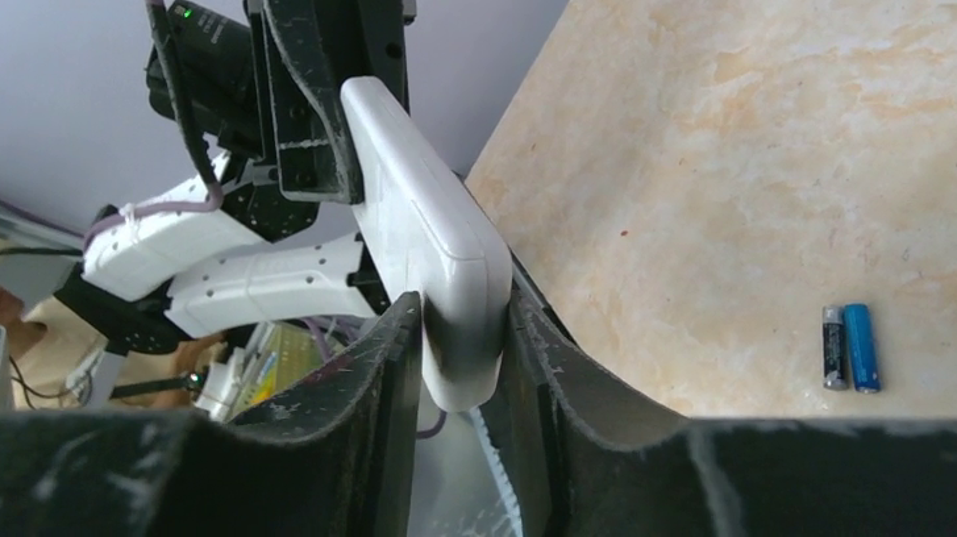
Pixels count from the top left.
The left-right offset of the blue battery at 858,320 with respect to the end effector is 191 millimetres to the right.
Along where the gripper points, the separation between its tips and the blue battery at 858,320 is 63 millimetres.
